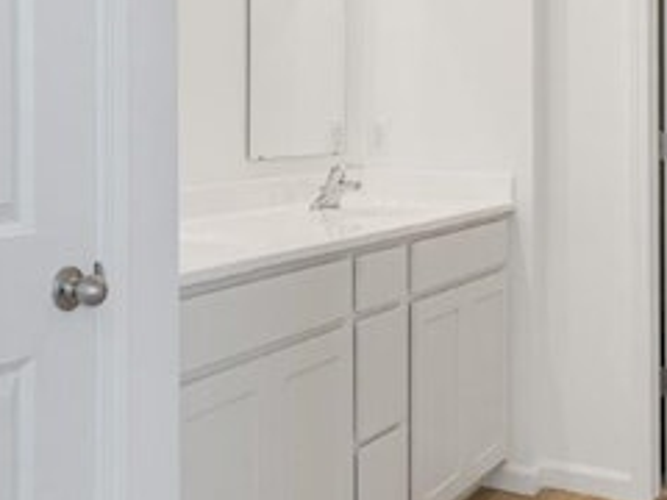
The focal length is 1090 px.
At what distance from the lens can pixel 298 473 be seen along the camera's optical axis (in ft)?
7.85

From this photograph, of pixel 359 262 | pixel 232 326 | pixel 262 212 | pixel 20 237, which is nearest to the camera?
pixel 20 237

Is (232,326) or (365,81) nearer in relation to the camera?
(232,326)

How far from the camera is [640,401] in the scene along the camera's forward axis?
138 inches

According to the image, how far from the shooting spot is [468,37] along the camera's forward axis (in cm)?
354

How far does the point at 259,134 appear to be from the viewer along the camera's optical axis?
320 centimetres

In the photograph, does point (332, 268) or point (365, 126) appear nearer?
point (332, 268)

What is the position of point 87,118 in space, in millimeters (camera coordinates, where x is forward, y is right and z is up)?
(1433, -328, 176)

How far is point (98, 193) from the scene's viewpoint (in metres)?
1.46

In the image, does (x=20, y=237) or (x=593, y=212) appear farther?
(x=593, y=212)

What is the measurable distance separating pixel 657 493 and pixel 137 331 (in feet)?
8.09

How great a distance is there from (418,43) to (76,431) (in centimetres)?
245

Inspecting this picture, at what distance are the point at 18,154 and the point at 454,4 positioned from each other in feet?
8.03

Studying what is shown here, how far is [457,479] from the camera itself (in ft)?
10.4

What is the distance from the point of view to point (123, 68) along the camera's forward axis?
1.47 meters

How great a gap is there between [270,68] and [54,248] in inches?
75.8

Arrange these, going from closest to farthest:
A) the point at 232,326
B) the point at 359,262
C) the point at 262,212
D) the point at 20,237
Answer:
the point at 20,237, the point at 232,326, the point at 359,262, the point at 262,212

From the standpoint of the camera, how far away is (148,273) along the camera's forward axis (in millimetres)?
1547

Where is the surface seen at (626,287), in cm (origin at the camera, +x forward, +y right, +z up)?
(348, 91, -11)

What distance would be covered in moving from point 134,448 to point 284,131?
1893mm

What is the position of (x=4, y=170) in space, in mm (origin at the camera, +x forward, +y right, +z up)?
(1324, -406, 97)

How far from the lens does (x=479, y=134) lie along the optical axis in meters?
3.55

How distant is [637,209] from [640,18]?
592 millimetres
